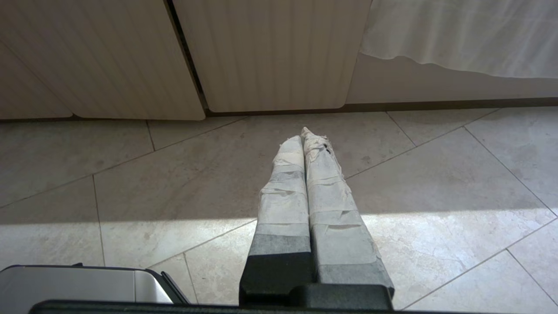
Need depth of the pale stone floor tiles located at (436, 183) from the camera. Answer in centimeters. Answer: The pale stone floor tiles located at (436, 183) sits about 78.7 cm away.
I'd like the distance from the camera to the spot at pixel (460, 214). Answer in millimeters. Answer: Maybe 740 mm.
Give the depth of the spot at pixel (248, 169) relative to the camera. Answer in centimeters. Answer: It's about 82.4 cm away.
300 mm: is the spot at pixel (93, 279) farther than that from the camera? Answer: Yes.
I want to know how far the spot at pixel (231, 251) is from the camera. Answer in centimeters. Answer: The camera is 70.0 cm from the spot at pixel (231, 251).
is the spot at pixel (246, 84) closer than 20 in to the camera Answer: No.
